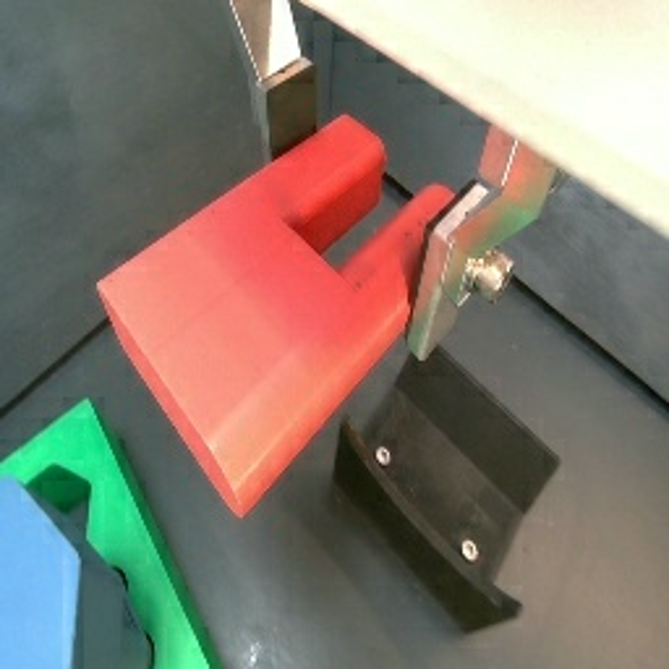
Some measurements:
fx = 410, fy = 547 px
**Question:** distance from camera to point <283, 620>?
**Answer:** Roughly 26.7 centimetres.

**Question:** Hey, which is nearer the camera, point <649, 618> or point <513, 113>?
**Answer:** Point <513, 113>, it seems.

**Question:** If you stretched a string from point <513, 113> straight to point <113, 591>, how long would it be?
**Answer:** Estimated: 18.1 centimetres.

